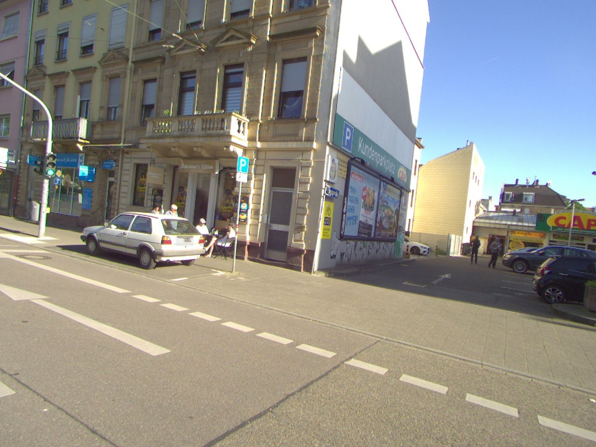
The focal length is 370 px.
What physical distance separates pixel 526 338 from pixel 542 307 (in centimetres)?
429

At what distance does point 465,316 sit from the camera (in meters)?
8.31

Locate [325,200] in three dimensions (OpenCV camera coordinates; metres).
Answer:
(0.90, -0.74, 12.26)

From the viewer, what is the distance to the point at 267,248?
13.3 meters

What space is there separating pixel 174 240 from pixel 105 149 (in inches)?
403

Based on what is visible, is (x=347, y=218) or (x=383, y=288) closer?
(x=383, y=288)

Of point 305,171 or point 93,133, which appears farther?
point 93,133

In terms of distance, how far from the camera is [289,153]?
503 inches

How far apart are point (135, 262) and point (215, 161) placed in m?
4.89

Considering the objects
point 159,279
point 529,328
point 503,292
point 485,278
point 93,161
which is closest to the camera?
point 529,328

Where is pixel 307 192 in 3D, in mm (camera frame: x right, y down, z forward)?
(327, -971, 12399)

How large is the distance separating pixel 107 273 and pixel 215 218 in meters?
5.93

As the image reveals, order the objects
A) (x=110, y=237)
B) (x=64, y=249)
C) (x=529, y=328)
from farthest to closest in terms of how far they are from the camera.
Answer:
(x=64, y=249)
(x=110, y=237)
(x=529, y=328)

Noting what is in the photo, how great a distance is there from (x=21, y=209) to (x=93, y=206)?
7162 millimetres

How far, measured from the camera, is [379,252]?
59.5 feet

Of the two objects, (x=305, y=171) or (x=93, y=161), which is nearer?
(x=305, y=171)

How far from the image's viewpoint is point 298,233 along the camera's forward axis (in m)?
12.5

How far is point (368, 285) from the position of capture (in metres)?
11.3

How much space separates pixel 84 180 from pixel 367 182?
13.4 meters

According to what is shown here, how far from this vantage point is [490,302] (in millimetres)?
10428

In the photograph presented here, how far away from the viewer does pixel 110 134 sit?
1775 centimetres

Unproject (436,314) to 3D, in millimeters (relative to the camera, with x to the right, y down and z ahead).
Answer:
(3072, 1945, 8296)

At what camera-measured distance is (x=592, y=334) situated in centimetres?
775
